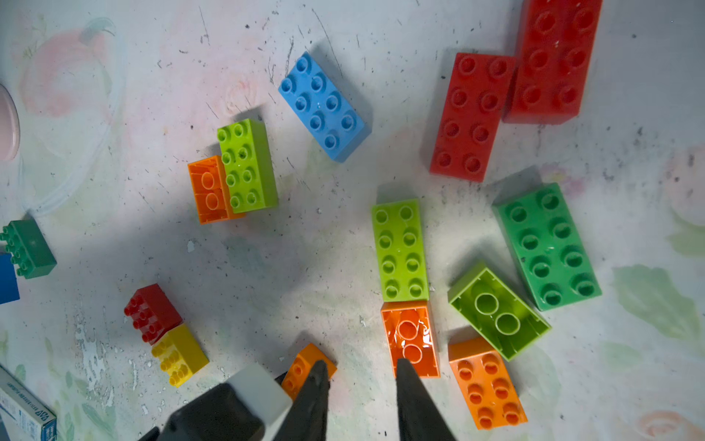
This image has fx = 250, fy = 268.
the red studded plastic brick near (478, 88) est. width (cm):
3.1
the red studded plastic brick near (478, 88) ↔ the orange brick near (476, 362) distance (cm):
15.7
distant one of the red studded plastic brick near (478, 88), the yellow lego brick near (179, 354):
yellow lego brick
